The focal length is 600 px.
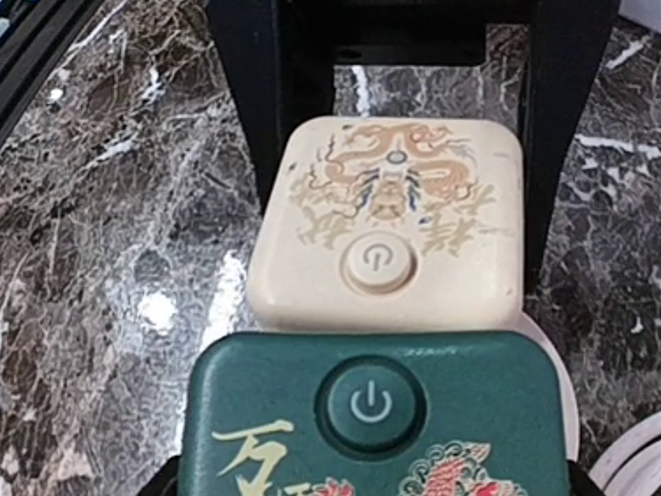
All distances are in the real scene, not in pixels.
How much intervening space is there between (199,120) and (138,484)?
173 mm

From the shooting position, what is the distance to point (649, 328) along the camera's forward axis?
7.41 inches

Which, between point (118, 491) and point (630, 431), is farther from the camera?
point (118, 491)

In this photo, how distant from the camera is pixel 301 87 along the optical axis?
16.1cm

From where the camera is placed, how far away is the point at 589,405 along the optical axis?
178 mm

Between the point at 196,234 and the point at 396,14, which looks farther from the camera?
the point at 196,234

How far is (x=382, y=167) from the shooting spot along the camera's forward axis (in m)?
0.127

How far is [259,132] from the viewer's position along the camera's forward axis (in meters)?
0.155

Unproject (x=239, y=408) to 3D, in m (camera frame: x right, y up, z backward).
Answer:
(-0.013, -0.023, -0.085)

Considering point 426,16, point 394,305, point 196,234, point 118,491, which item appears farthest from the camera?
point 196,234

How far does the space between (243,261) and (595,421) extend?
0.462 feet

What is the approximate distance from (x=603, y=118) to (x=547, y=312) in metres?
0.102

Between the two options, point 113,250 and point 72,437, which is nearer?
point 72,437

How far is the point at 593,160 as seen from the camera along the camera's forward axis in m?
0.233

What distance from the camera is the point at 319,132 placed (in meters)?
0.136

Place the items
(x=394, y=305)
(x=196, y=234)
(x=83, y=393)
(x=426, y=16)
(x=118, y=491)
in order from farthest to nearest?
(x=196, y=234) > (x=83, y=393) > (x=118, y=491) > (x=426, y=16) > (x=394, y=305)

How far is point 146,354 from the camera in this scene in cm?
21.7

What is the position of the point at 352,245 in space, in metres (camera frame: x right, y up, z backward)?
(0.004, 0.001, -0.116)

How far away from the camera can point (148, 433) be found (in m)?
0.198

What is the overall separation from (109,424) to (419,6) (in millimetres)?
172

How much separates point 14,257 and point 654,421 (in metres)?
0.266

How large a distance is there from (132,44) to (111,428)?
23.4 cm

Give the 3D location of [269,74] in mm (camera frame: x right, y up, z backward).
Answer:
(-16, 44, -149)
